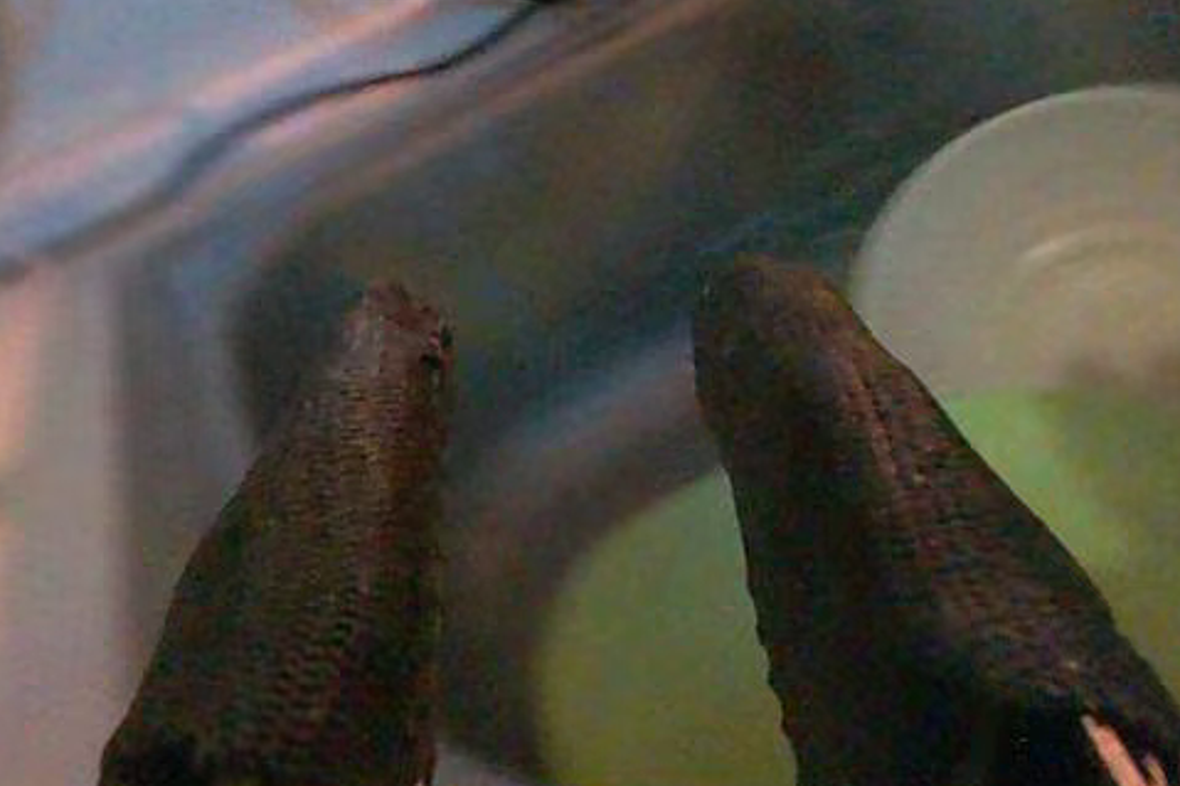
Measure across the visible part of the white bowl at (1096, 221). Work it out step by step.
True size: about 12.3 cm
Endpoints: (1062, 388), (1125, 87)
Apparent size = sqrt((1125 - 1062)^2 + (388 - 87)^2) = 308 px
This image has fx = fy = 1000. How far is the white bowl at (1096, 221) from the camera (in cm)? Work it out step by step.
Distance = focal length * true size / apparent size = 1000 * 12.3 / 308 = 39.9 cm
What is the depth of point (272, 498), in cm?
6.8
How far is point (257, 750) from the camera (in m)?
0.06
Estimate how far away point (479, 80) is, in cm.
46.8
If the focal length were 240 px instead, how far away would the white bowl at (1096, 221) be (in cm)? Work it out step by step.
Distance = focal length * true size / apparent size = 240 * 12.3 / 308 = 9.6 cm
